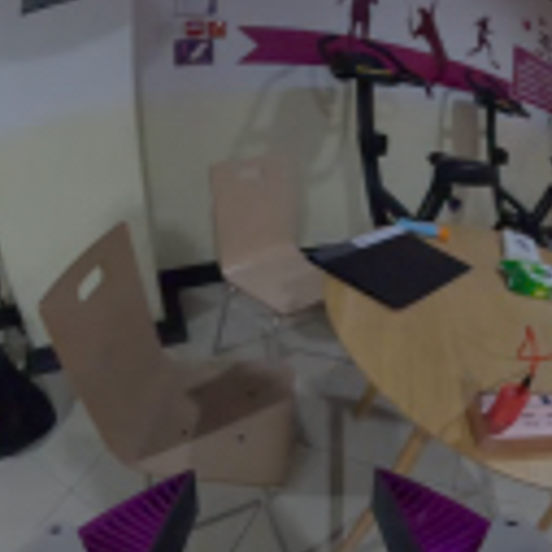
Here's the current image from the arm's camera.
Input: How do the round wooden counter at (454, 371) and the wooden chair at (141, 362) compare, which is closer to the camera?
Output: The round wooden counter
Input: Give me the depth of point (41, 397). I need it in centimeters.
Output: 128.7cm
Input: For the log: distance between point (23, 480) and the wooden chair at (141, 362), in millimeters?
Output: 826mm
